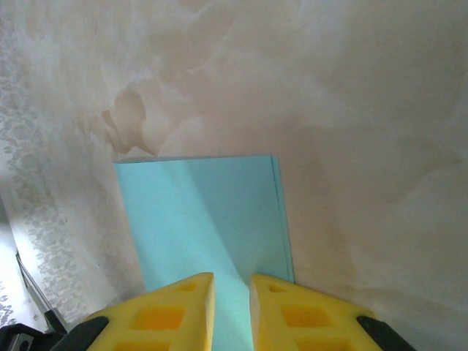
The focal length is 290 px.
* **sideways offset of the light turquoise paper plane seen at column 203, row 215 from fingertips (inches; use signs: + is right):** -0.4
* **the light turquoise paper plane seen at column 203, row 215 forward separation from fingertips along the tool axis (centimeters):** 1.7
